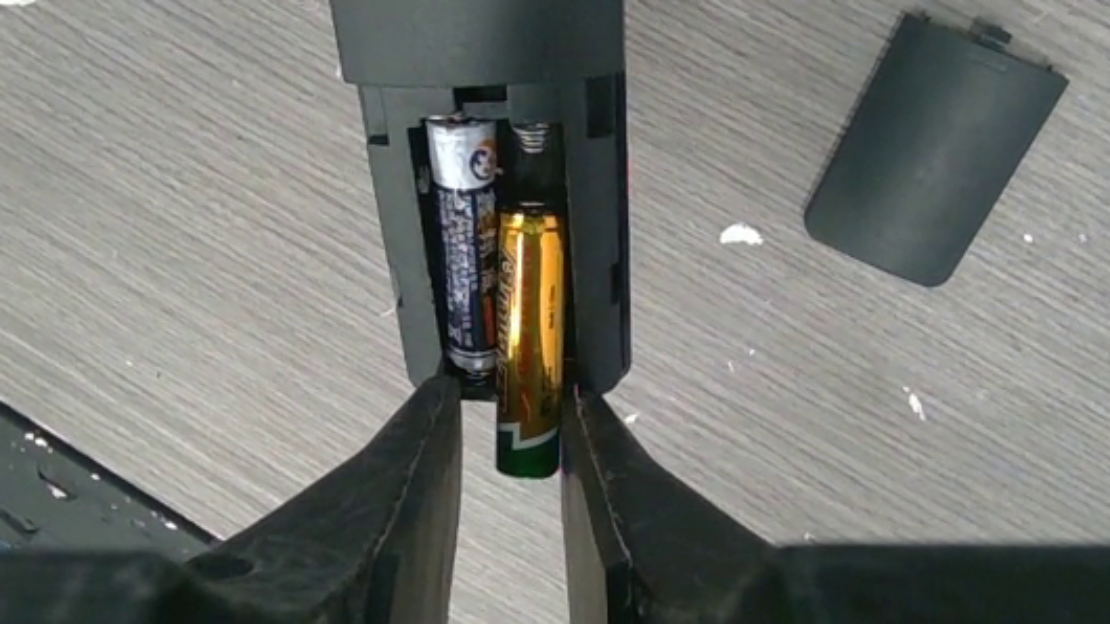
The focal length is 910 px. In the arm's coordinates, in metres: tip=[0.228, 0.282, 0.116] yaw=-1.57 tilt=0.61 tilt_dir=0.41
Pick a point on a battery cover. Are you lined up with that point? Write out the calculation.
Battery cover: at (956, 99)
Going straight down, the gripper lands at: (508, 398)
Error right in the image ≈ 0.077 m
Error up in the image ≈ 0.041 m
Image right, in the arm's axes = (cos(yaw), sin(yaw)) = (cos(-1.57), sin(-1.57)) = (0.001, -1.000)
Image up, in the arm's axes = (-sin(yaw), cos(yaw)) = (1.000, 0.001)
Move = error right · image right + error up · image up = 0.077 · (0.001, -1.000) + 0.041 · (1.000, 0.001) = (0.041, -0.077) m
Target = tip + move = (0.228, 0.282) + (0.041, -0.077) = (0.269, 0.205) m
Length of the move = √(0.041² + (-0.077)²) = 0.087 m
Lined up (within 0.02 m)? 0.087 ≥ 0.02, so no
